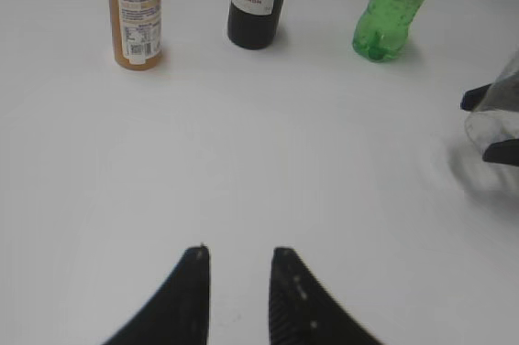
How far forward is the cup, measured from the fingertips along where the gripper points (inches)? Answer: 9.8 inches
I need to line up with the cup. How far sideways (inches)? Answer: right 8.2 inches
